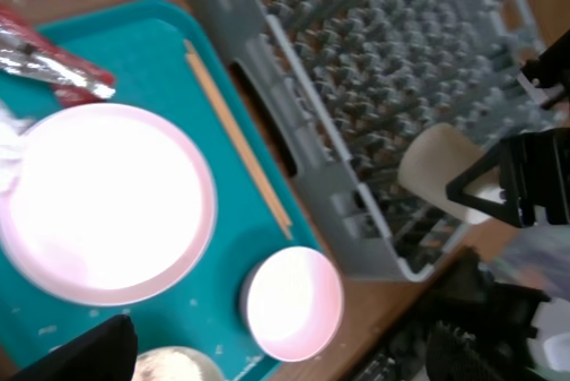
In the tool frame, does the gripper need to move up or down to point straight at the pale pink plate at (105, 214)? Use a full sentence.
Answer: In the tool frame, the vertical direction toward the pale pink plate at (105, 214) is down.
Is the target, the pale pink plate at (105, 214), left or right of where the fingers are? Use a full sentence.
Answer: Measured against the claw, the pale pink plate at (105, 214) lies left.
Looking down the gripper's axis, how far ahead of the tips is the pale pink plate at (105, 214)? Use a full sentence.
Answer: The along-axis distance from the fingertips to the pale pink plate at (105, 214) works out to 237 millimetres.
